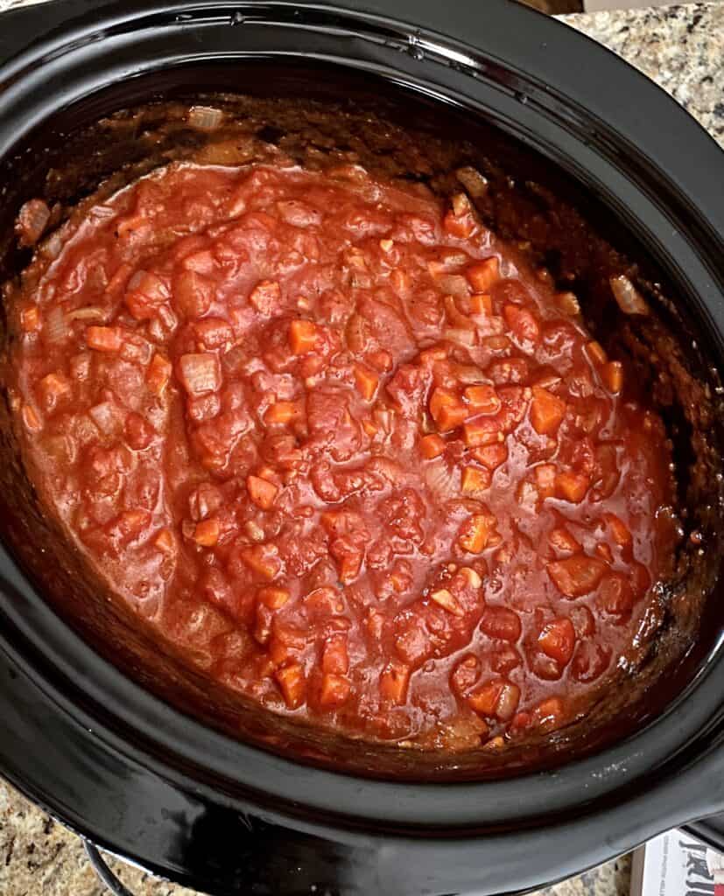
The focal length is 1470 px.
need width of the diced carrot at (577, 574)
1.6 cm.
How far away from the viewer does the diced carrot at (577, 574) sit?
53.9 cm.
